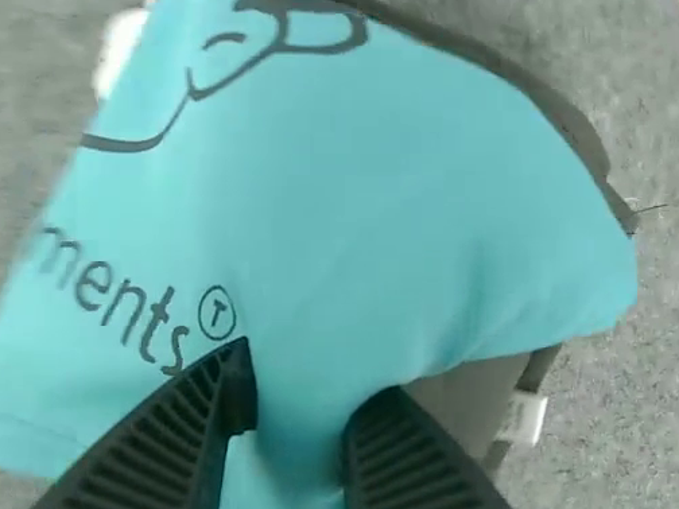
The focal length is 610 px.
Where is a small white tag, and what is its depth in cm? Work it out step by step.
Location: (524, 415)
Endpoints: (516, 444), (528, 393)
Apparent size = √((528 − 516)² + (444 − 393)²) = 52 px
Actual size ≈ 2.5 cm
Depth = focal length × actual size ÷ apparent size = 610 × 2.5 ÷ 52 = 29.3 cm
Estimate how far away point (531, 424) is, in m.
0.281
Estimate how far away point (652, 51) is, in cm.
28.9
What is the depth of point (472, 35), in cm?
27.4
